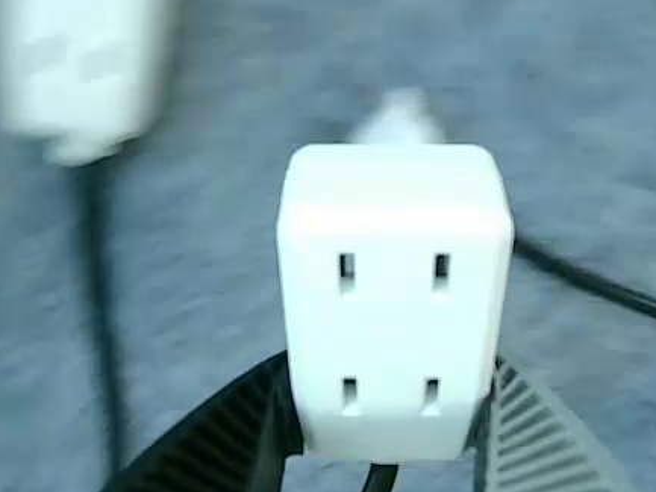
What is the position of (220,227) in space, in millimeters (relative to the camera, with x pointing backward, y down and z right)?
(-190, -5, -30)

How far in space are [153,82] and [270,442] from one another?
104 mm

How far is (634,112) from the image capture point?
0.18 meters

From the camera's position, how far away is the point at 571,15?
0.17m

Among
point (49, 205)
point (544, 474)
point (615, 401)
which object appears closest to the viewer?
point (544, 474)

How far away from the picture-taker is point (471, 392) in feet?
0.35

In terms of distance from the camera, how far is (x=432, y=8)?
0.17 meters

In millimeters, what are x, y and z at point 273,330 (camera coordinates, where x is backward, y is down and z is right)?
(-205, 26, -16)

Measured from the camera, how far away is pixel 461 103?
0.582 ft

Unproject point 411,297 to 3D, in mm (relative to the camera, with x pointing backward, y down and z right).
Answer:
(-96, 7, 12)

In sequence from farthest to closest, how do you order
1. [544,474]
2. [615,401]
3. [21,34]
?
[615,401], [21,34], [544,474]

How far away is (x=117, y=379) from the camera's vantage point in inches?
8.29

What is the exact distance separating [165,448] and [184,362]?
114mm

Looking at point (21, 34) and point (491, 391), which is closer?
point (491, 391)

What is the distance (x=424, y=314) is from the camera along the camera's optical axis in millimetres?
98

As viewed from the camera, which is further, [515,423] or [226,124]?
[226,124]

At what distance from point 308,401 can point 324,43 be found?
96 millimetres

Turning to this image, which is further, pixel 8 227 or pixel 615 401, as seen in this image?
pixel 615 401

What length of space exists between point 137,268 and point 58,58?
0.06m

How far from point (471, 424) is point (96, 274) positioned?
12.4 cm

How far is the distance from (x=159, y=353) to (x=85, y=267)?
0.111 feet

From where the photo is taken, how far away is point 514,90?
17.6 cm

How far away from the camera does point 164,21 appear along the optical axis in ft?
0.55
